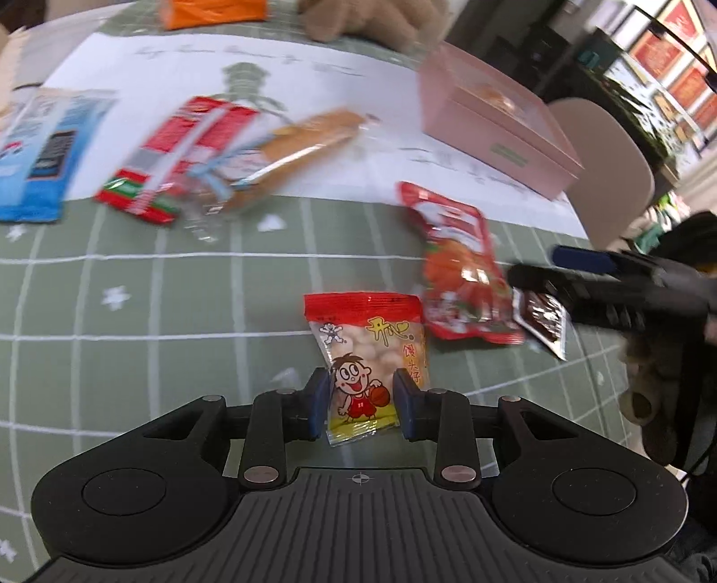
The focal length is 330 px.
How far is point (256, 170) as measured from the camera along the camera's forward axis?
0.587ft

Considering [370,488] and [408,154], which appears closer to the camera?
[370,488]

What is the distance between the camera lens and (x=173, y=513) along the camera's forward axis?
4.5 cm

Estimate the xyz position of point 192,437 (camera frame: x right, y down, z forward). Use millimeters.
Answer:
(-40, 34, 68)

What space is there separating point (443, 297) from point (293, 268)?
9.1 centimetres

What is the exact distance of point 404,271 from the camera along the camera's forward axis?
225 mm

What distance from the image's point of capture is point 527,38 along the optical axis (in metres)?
1.611

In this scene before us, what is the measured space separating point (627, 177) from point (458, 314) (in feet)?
2.454

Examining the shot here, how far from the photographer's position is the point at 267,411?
86 millimetres

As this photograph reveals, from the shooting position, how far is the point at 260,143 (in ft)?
0.622

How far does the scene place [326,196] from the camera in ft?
0.761

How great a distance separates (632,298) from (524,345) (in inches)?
4.16

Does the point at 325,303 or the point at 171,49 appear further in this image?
the point at 171,49

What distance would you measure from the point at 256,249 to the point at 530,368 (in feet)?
0.698

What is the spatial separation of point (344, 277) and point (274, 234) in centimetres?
5.2

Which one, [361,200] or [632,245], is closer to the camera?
[361,200]

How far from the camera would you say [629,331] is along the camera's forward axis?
127 millimetres

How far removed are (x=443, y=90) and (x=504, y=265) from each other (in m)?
0.195

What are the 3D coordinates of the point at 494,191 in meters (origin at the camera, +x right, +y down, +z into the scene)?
(0.142, -0.110, 0.322)

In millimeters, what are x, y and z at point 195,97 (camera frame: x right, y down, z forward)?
(-143, -174, 231)

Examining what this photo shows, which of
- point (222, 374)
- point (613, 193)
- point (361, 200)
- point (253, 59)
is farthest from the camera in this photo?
point (613, 193)

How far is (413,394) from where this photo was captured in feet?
0.355

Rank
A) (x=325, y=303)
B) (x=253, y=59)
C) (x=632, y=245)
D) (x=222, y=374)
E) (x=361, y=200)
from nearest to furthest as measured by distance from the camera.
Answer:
(x=222, y=374), (x=325, y=303), (x=361, y=200), (x=253, y=59), (x=632, y=245)
